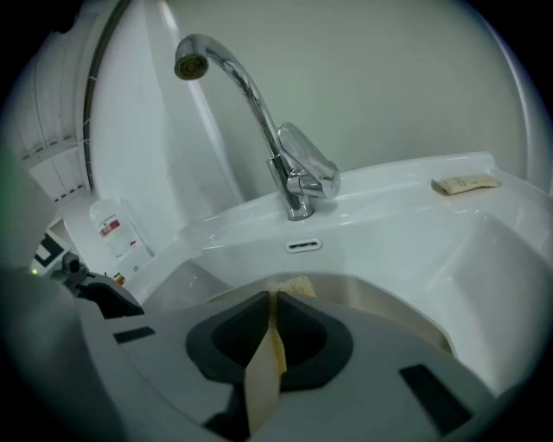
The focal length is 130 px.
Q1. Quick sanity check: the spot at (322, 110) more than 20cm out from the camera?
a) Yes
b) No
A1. a

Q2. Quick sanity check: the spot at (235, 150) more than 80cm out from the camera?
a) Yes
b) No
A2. b

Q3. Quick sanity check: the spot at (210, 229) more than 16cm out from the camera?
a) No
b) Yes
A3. b

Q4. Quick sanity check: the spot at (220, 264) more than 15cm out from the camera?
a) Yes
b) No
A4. a

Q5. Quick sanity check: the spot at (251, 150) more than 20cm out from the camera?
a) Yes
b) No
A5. a

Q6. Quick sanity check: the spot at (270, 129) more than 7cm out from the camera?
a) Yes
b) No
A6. a

